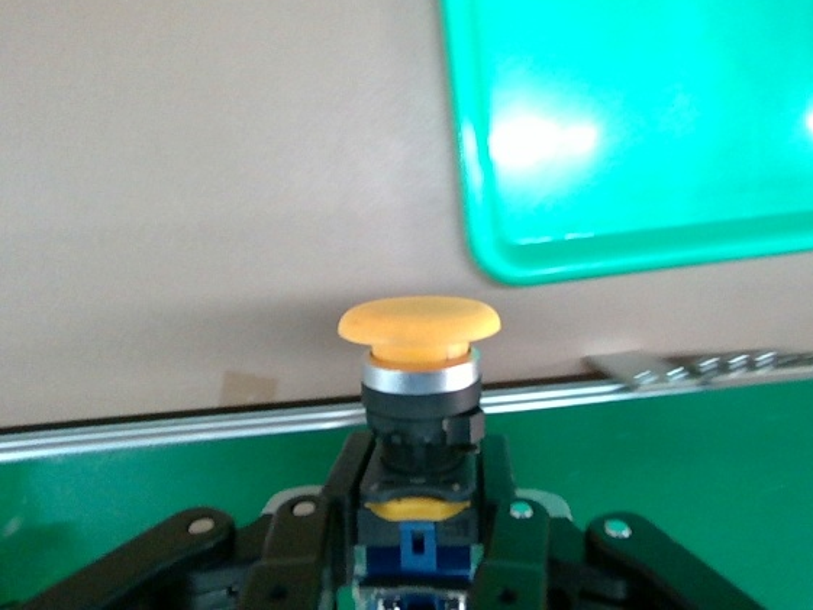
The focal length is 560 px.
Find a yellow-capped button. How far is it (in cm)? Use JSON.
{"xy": [420, 325], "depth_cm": 13.4}
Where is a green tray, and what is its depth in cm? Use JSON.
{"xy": [668, 74], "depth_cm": 31.4}
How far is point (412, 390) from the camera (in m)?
0.130
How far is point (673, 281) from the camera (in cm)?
32.4
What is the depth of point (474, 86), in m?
0.288
